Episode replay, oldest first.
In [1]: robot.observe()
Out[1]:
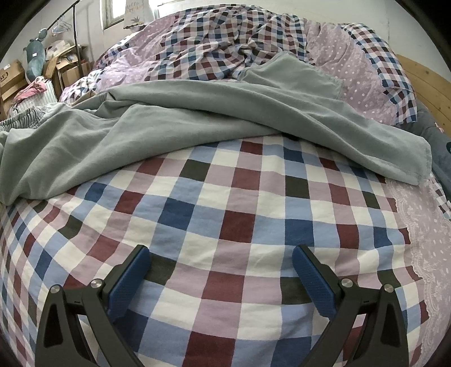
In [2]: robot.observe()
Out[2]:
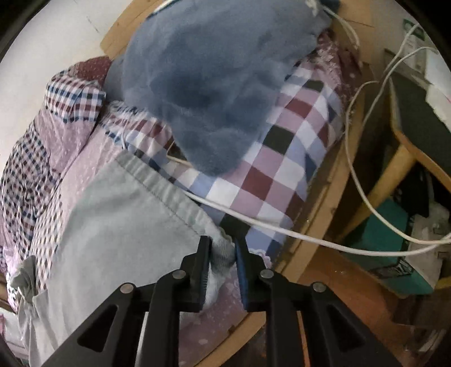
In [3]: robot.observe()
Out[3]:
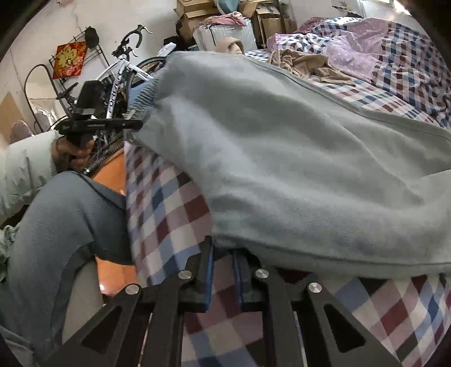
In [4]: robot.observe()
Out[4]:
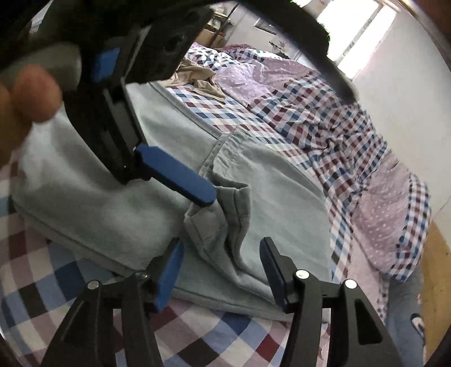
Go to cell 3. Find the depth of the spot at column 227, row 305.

0.113 m

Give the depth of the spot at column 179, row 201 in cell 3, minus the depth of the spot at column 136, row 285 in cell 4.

0.126 m

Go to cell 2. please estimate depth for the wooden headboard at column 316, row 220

0.184 m

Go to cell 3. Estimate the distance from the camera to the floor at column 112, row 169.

1.261 m

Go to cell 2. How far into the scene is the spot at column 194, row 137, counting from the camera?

0.151 m

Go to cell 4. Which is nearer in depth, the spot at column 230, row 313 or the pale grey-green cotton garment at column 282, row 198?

the spot at column 230, row 313

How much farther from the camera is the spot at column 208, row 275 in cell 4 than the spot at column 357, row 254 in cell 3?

0.044 m

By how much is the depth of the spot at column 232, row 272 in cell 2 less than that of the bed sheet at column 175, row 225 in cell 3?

0.033 m

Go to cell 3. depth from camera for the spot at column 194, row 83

0.222 m

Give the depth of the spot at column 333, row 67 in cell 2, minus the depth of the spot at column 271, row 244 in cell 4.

0.061 m

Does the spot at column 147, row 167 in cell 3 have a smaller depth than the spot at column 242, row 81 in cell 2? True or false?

false

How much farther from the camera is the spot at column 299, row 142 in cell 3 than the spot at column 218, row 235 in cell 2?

0.024 m

